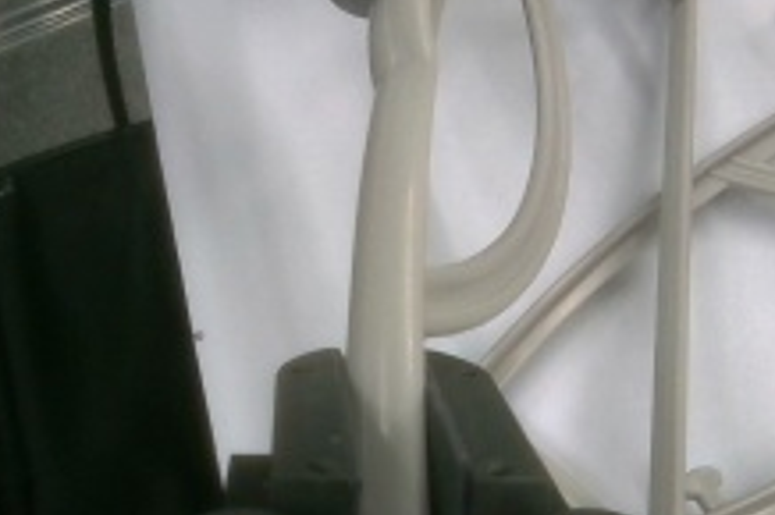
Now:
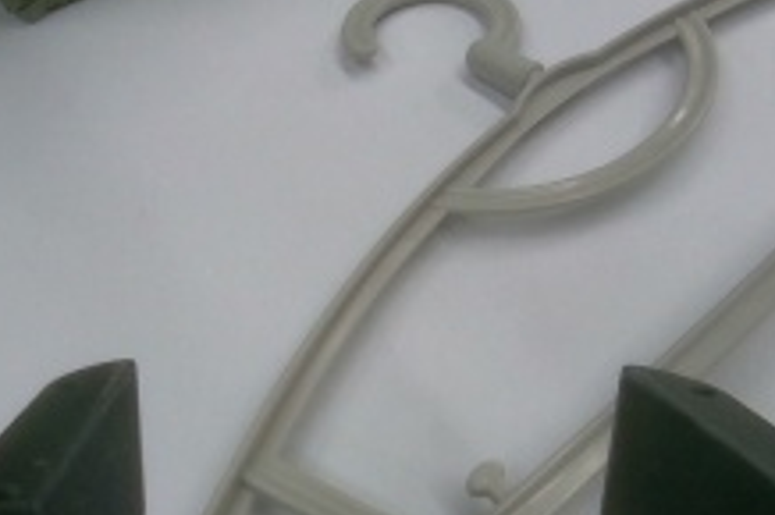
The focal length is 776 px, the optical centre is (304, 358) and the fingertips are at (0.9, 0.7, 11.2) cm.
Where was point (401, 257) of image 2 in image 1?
[662, 227]
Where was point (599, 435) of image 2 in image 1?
out of view
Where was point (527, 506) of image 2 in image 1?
out of view
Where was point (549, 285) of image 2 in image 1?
out of view
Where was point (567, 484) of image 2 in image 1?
out of view
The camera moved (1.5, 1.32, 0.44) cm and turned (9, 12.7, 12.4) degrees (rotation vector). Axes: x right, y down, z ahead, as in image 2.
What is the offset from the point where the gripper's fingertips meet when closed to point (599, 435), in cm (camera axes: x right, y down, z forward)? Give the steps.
Match in image 1: out of view, so can't triangulate
Depth ≈ 19.6 cm
Right of the camera = (x - centre x) × depth / focal length = (599 - 304) × 19.6 / 776 = 7.5 cm
Down from the camera = (y - centre y) × depth / focal length = (435 - 358) × 19.6 / 776 = 1.9 cm
Offset = (right, down, depth) - fingertips = (7.5, 1.9, 19.6) - (0.9, 0.7, 11.2) = (6.6, 1.2, 8.4) cm
Between the fingers? no
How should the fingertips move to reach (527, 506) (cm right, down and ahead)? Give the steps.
Match in image 1: out of view, so can't triangulate
Depth ≈ 18.7 cm
Right of the camera = (x - centre x) × depth / focal length = (527 - 304) × 18.7 / 776 = 5.4 cm
Down from the camera = (y - centre y) × depth / focal length = (506 - 358) × 18.7 / 776 = 3.6 cm
Offset = (right, down, depth) - fingertips = (5.4, 3.6, 18.7) - (0.9, 0.7, 11.2) = (4.5, 2.9, 7.5) cm
Between the fingers? no
